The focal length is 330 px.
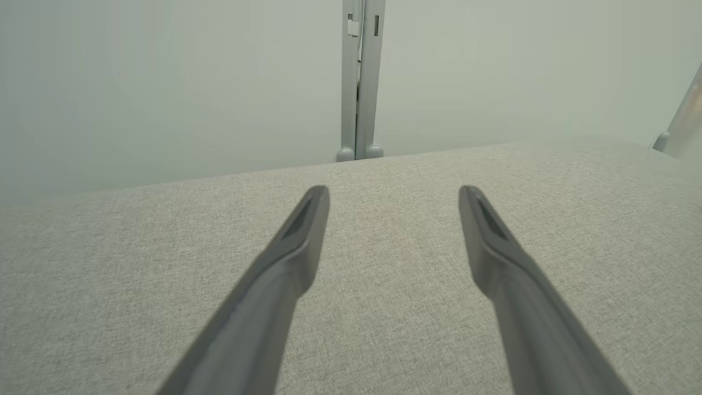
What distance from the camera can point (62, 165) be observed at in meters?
0.560

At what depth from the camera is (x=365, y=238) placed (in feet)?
0.877

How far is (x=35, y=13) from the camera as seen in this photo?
0.440 metres

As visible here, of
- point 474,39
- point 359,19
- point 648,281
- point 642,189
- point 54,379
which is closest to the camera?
point 54,379

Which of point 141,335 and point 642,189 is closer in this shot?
point 141,335

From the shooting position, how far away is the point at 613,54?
2.377ft

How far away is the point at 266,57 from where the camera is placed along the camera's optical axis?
55.3 cm

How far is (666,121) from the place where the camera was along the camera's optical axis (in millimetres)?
873

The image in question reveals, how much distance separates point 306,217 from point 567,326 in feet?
0.213

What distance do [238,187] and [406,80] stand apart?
444 mm

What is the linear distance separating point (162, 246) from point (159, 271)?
2.7cm

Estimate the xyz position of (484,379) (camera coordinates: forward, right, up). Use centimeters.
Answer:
(17.8, 7.3, -10.0)

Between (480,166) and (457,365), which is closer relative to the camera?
(457,365)

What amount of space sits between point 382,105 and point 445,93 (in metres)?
0.146

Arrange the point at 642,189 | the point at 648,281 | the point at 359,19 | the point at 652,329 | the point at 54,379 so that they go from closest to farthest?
the point at 54,379
the point at 652,329
the point at 648,281
the point at 642,189
the point at 359,19

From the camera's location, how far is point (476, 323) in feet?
0.672

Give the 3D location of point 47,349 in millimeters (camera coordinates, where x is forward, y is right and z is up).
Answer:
(190, -167, -84)

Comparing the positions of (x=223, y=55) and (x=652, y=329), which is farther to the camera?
(x=223, y=55)

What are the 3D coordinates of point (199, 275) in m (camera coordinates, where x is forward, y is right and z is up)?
(0.235, -0.102, -0.052)

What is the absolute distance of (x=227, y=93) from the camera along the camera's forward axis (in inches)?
22.43

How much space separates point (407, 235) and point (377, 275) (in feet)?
0.168

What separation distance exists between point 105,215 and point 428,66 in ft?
1.893

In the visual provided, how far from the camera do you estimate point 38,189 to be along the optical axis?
0.571 meters
